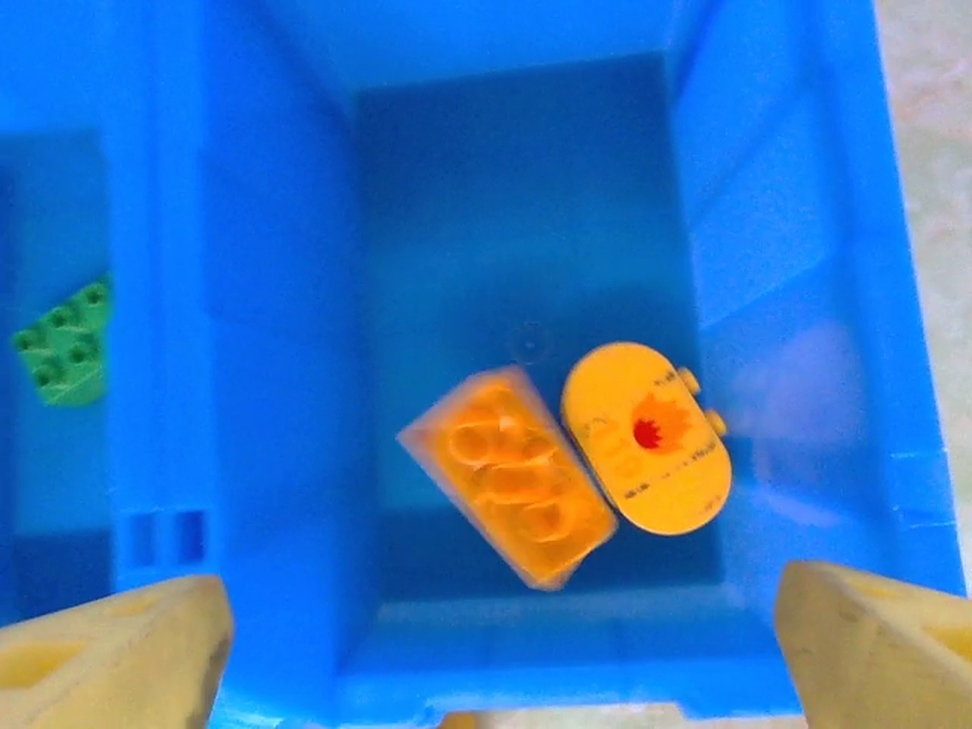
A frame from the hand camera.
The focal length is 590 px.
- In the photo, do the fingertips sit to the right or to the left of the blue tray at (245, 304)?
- Right
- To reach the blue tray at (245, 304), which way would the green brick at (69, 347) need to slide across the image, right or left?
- Right
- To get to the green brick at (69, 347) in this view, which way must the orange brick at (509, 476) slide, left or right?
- Left
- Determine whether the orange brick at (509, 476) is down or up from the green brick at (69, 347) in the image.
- Down
